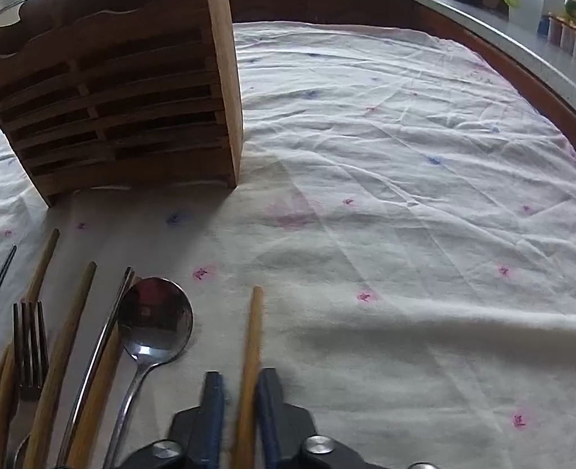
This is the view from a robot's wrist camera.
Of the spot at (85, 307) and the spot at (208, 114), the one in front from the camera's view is the spot at (85, 307).
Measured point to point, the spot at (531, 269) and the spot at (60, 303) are 253 mm apart.
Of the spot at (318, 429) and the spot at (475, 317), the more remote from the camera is the spot at (475, 317).
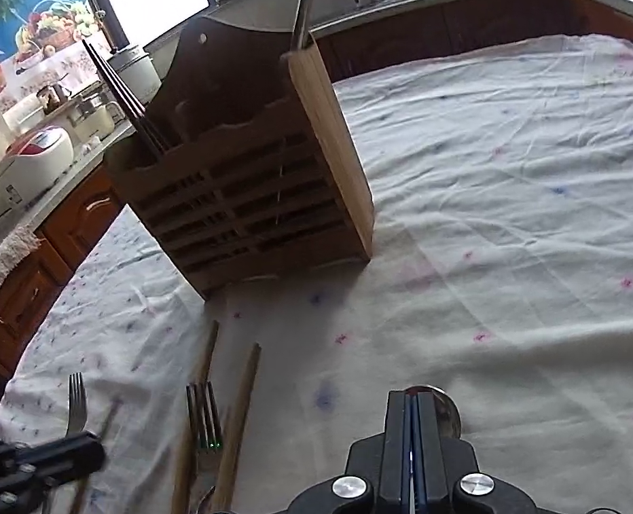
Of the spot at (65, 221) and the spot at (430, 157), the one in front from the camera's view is the spot at (430, 157).
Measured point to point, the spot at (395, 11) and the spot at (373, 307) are 1156 mm apart.
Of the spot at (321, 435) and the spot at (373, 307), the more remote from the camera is the spot at (373, 307).
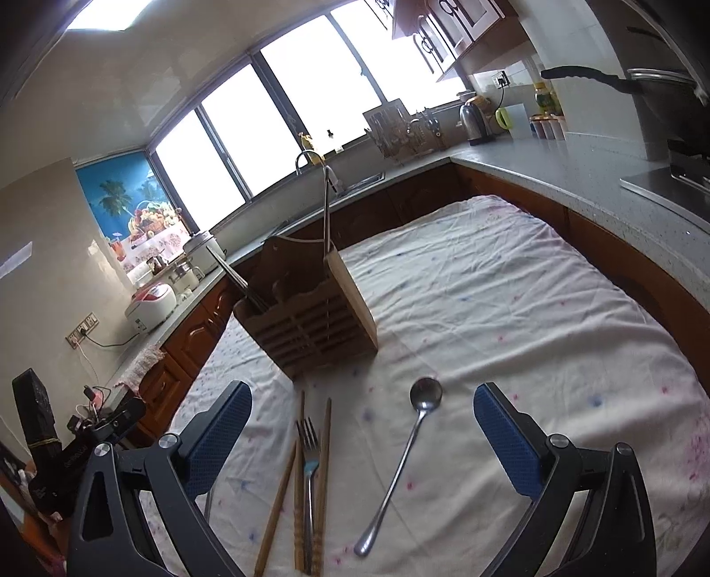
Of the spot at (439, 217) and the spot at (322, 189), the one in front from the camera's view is the spot at (439, 217).
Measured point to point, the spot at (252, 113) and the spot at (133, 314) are 1701 mm apart.
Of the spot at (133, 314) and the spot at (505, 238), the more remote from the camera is the spot at (133, 314).
